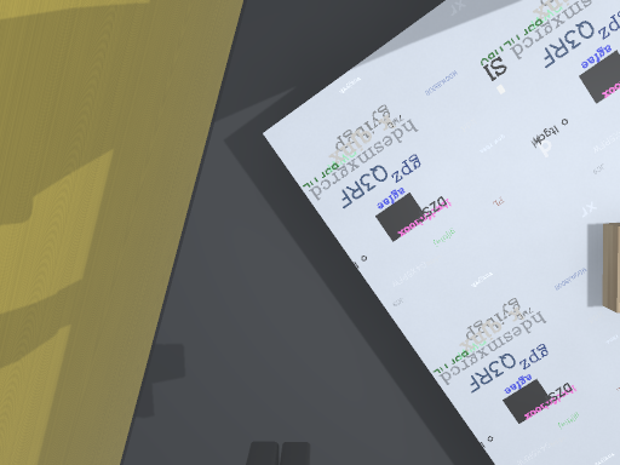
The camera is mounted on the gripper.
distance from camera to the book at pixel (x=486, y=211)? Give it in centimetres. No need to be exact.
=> ~18 cm.
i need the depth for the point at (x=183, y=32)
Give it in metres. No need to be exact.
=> ~0.50 m.
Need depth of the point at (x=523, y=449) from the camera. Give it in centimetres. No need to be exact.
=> ~19 cm.
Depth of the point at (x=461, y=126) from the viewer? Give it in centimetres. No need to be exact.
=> ~17 cm.
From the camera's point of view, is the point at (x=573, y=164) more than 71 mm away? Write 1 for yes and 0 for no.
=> 1
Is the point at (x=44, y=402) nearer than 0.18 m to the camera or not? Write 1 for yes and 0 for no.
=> 0
